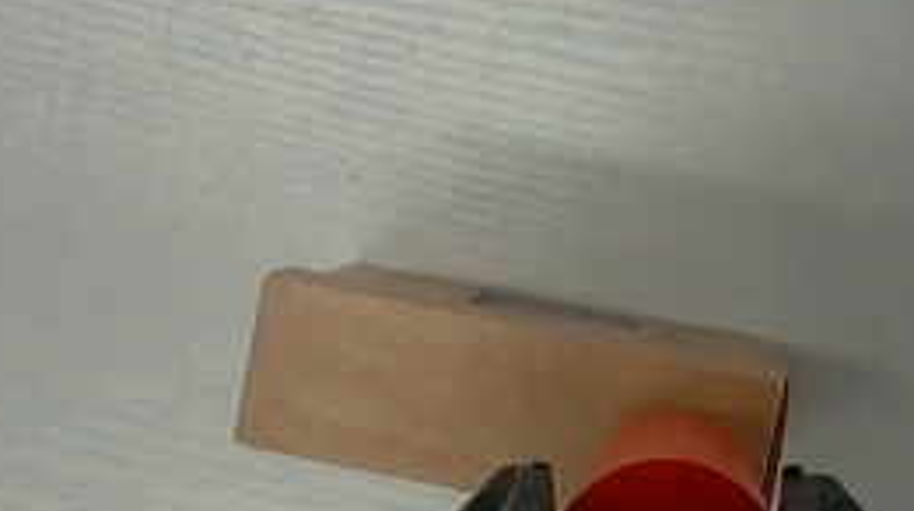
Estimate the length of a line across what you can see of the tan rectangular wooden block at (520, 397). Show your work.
Real size: about 7.5 cm
Endpoints: (254, 347), (780, 446)
Apparent size = sqrt((780 - 254)^2 + (446 - 347)^2) = 535 px
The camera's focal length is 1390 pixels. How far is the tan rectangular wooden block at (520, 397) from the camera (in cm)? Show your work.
Depth = focal length * real size / apparent size = 1390 * 7.5 / 535 = 19.5 cm
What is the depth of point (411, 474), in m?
0.19
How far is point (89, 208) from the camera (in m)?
0.25
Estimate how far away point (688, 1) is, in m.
0.25
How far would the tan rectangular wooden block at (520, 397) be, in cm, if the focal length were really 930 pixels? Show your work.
Depth = focal length * real size / apparent size = 930 * 7.5 / 535 = 13.0 cm
